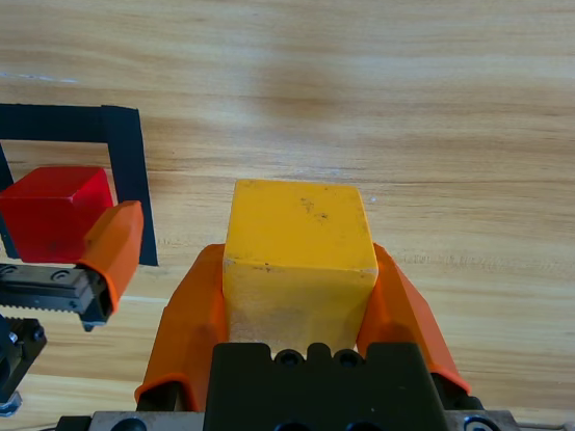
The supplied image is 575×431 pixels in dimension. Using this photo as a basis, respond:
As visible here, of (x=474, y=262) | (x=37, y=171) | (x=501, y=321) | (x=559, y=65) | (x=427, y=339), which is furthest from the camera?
(x=501, y=321)

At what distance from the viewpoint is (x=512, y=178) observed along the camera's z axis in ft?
0.746

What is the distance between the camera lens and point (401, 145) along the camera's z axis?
0.220 meters

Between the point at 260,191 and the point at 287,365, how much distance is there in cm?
6.3

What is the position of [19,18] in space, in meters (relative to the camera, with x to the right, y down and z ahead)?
(-0.128, -0.095, 0.192)

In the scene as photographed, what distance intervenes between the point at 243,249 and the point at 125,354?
245 mm

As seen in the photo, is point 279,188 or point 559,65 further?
point 559,65

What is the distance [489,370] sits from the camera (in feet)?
0.994

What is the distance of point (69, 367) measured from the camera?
314mm

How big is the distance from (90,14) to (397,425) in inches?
8.33

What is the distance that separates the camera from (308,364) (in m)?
0.078

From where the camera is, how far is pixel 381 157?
0.731 ft

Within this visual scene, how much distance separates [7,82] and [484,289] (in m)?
0.302

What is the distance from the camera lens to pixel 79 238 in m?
0.203

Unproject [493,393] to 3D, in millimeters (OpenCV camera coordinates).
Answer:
(160, 139, 315)

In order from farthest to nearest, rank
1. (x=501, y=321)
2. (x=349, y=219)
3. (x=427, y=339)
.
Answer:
(x=501, y=321) → (x=349, y=219) → (x=427, y=339)

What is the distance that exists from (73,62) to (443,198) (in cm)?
20.9

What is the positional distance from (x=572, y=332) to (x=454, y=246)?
0.387 feet

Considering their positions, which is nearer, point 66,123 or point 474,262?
point 66,123

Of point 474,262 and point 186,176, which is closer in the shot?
point 186,176

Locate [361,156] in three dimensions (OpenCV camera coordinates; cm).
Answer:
(4.0, -3.2, 22.3)

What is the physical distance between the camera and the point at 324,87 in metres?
0.206

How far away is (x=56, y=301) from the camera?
0.145 meters
